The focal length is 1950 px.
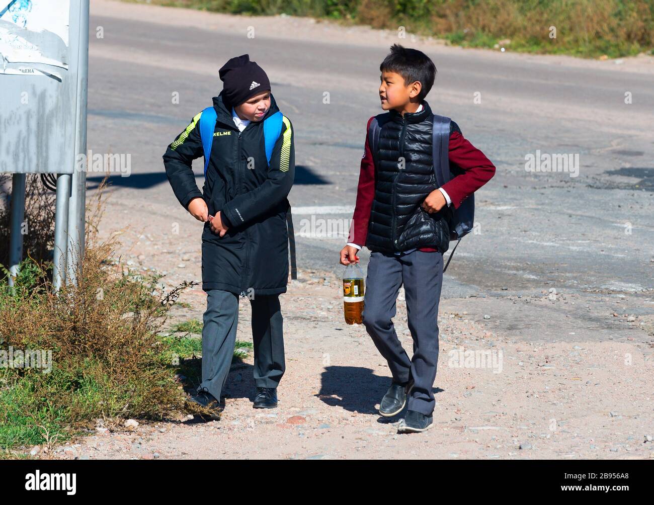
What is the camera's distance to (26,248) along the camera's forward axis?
13422 mm

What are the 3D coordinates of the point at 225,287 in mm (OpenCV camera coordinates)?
(-507, 177, 9727)

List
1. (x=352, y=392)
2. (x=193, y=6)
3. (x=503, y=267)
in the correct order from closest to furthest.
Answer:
(x=352, y=392) < (x=503, y=267) < (x=193, y=6)

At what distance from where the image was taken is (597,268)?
15.7m

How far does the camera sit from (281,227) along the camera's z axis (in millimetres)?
9930

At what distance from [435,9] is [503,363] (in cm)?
3600

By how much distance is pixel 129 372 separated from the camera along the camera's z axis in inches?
397

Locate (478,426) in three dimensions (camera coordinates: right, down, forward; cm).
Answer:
(76, 87, 974)

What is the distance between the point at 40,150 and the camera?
11.2 meters

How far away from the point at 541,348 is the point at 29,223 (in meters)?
3.85

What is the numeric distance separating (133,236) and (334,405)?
7.12 m

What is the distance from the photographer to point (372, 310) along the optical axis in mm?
9555

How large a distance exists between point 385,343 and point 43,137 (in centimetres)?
267

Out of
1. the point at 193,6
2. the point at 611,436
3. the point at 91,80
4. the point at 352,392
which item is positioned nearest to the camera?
the point at 611,436

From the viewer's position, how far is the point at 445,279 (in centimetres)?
1538

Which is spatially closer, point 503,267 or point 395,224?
point 395,224

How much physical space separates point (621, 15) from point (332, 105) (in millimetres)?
13001

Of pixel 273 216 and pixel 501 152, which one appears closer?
pixel 273 216

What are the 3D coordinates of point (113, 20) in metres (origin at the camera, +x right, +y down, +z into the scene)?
(-5.39, -5.86, 49.06)

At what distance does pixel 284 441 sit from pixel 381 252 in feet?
3.43

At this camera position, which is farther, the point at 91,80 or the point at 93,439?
the point at 91,80

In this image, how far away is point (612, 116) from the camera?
28828 millimetres

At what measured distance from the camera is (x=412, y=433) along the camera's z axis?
378 inches
